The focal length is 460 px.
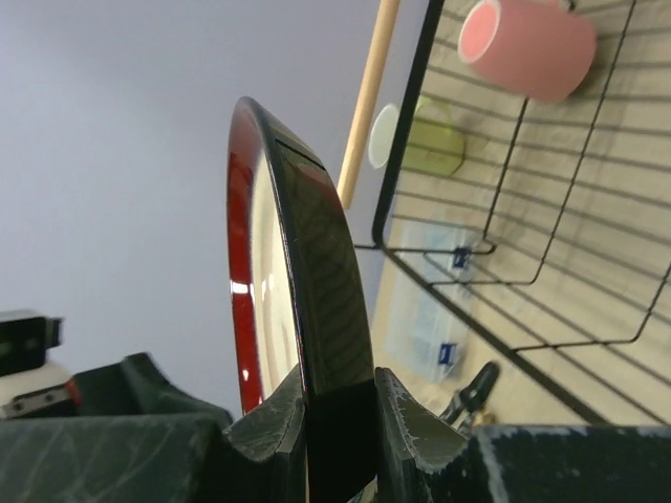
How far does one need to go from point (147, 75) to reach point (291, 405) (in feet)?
2.166

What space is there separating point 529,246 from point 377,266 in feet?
1.155

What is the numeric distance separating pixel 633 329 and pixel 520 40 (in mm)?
263

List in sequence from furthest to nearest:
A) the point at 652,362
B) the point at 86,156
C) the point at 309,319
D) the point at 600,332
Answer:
the point at 86,156
the point at 600,332
the point at 652,362
the point at 309,319

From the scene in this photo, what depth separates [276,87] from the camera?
0.699m

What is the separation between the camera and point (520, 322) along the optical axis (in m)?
0.484

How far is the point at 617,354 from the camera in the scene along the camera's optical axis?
37.7 centimetres

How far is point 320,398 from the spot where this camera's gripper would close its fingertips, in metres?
0.046

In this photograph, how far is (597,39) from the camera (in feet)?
1.425

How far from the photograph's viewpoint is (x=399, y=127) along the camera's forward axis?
1.534ft

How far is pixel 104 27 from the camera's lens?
0.615 metres

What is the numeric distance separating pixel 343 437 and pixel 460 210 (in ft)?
1.780

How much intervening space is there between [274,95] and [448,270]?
376 mm

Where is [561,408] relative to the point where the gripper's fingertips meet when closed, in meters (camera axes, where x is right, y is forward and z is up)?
(0.213, 0.278, -0.113)

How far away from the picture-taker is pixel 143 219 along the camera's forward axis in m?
0.683

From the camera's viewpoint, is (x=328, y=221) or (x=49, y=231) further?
(x=49, y=231)

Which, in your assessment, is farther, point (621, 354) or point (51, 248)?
point (51, 248)

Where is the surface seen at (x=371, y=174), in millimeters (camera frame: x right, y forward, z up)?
(62, 775, 131)

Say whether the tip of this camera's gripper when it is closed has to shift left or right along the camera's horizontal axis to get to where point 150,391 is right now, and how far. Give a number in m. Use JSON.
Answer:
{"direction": "left", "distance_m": 0.147}

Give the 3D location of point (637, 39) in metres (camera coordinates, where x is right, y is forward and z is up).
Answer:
(0.271, 0.395, 0.190)

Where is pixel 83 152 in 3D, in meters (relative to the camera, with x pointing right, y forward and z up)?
(-0.347, 0.639, 0.136)

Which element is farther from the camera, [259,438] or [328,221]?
[328,221]

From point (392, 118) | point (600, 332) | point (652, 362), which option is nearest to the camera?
point (652, 362)

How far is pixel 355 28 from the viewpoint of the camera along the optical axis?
2.349 ft

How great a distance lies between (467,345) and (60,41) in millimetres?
653

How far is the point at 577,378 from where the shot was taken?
411 mm

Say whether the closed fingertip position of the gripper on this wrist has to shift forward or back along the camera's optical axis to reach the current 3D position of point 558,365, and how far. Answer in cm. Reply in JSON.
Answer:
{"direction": "forward", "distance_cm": 28.7}
